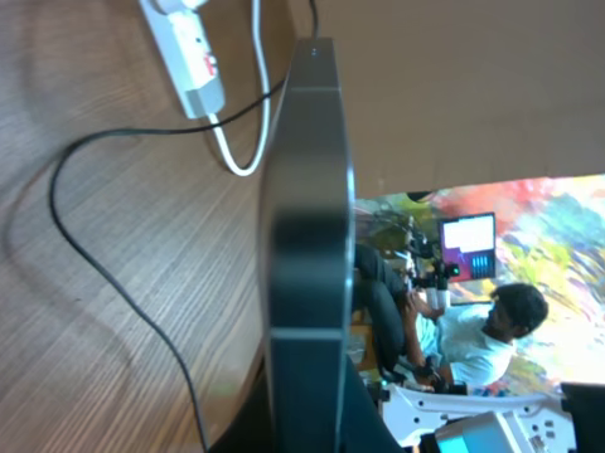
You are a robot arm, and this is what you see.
Find the distance between point 412,404 and the camera.
1: 75.1 centimetres
2: 124.1 centimetres
3: 45.4 centimetres
=> 3
What's the camera's distance to point 477,105?
1: 75.3 centimetres
2: 44.3 centimetres
3: 26.0 centimetres
=> 1
how far away is point 543,122 from the camera in this shot
1: 134.1 centimetres
2: 73.8 centimetres
3: 40.6 centimetres
=> 2
what is distance of point 383,360 to the camera
1: 93.6 centimetres
2: 173.6 centimetres
3: 50.4 centimetres
=> 2
